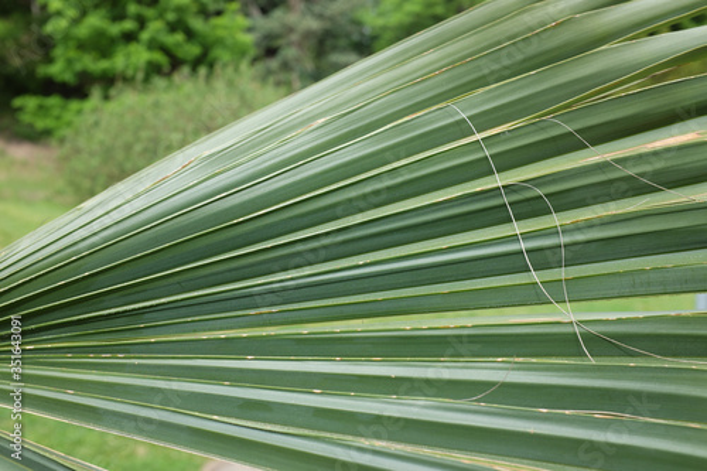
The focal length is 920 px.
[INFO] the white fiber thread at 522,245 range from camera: 25 inches.
